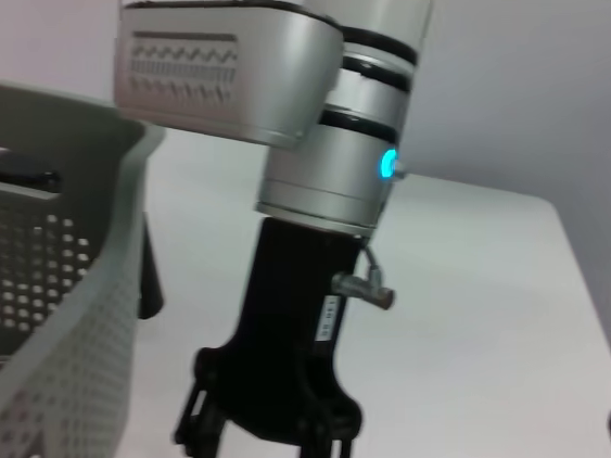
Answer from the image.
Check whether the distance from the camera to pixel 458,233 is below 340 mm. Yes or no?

No.

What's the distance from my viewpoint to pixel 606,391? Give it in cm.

Roughly 50.7 cm.

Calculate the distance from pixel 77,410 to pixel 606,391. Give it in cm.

Roughly 39.5 cm.

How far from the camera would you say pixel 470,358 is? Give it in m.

Roughly 0.519 m.

